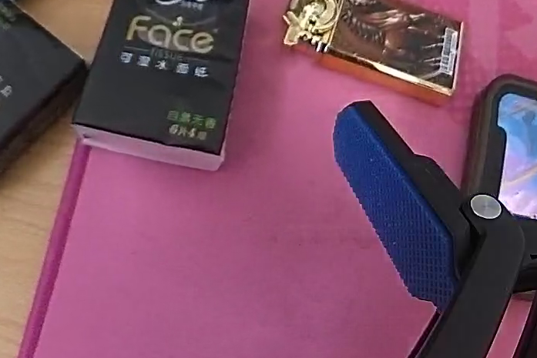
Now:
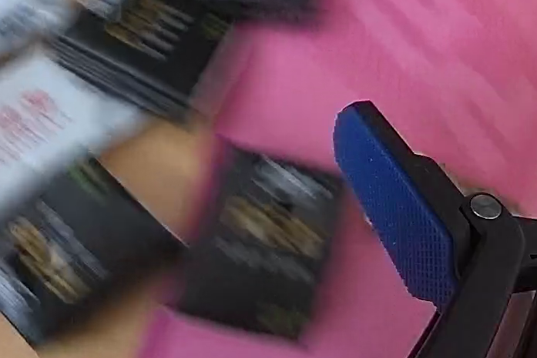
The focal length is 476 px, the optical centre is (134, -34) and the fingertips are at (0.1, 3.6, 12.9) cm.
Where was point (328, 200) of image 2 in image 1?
[232, 11]
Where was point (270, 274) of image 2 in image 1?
[176, 80]
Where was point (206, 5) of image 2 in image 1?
out of view
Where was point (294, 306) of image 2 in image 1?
[207, 116]
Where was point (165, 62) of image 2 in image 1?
out of view
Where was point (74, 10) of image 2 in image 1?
out of view
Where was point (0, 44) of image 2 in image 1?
out of view
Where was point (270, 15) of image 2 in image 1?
out of view
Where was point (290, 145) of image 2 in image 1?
out of view
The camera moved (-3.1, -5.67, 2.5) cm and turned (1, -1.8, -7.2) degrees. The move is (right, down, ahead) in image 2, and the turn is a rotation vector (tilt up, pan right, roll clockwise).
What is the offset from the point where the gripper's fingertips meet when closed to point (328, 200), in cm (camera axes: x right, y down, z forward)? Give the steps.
Same point in image 1: (232, 11)
Lens distortion: too large to triangulate
Depth by eye ≈ 13.4 cm
Right of the camera ≈ 6.4 cm
Down from the camera ≈ 7.7 cm
Offset = (right, down, depth) - fingertips = (6.4, 7.7, 13.4) - (0.1, 3.6, 12.9) = (6.3, 4.1, 0.5) cm
Between the fingers? no
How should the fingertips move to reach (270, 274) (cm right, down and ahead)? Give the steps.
Same point in image 1: (176, 80)
Lens distortion: too large to triangulate
Depth by eye ≈ 12.0 cm
Right of the camera ≈ 4.2 cm
Down from the camera ≈ 9.5 cm
Offset = (right, down, depth) - fingertips = (4.2, 9.5, 12.0) - (0.1, 3.6, 12.9) = (4.1, 5.9, -0.9) cm
Between the fingers? no
